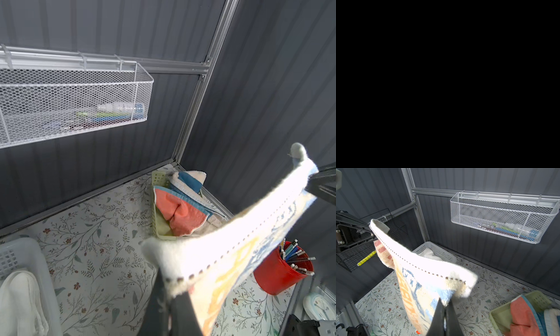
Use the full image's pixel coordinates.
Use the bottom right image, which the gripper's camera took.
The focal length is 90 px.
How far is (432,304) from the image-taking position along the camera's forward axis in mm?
102

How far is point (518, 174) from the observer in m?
0.360

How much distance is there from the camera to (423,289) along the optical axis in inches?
4.20

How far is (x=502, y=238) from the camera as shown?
1.799 ft

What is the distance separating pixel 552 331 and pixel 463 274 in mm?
542

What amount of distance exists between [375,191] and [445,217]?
0.464m

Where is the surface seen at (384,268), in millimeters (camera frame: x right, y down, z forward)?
(-522, 127, 762)

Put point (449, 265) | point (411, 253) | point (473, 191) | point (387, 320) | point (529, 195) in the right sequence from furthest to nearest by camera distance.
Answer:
point (387, 320) → point (473, 191) → point (529, 195) → point (411, 253) → point (449, 265)

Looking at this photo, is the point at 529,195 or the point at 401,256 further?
the point at 529,195

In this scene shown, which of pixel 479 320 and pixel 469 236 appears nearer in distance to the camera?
pixel 479 320

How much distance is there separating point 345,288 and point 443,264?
0.858m

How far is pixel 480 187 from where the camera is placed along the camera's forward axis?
461 mm

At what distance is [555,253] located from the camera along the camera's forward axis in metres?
0.446

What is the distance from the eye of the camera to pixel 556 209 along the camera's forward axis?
12.56 inches

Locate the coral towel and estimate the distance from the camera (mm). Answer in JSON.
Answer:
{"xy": [522, 314], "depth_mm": 443}

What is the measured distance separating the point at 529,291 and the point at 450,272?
711mm

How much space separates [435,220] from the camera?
796 millimetres

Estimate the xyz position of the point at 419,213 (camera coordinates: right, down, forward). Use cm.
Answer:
(-26.0, -32.4, 84.0)
